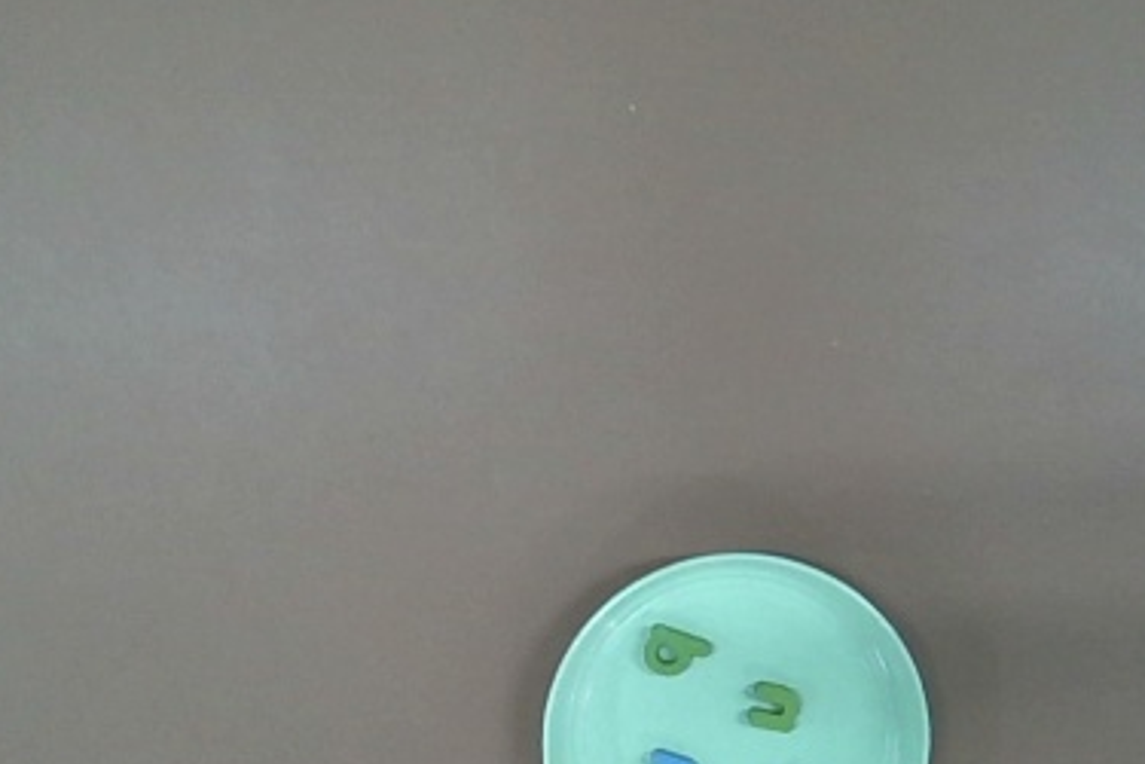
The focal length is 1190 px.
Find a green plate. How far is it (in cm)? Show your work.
Location: (737, 731)
Endpoints: (545, 741), (926, 741)
Size in the image = 926 - 545 = 381 px
Physical size ≈ 19.8 cm
Distance = focal length * physical size / size in the image = 1190 * 19.8 / 381 = 61.8 cm
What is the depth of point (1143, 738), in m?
0.641
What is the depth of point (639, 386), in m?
0.621
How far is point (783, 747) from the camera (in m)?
0.632
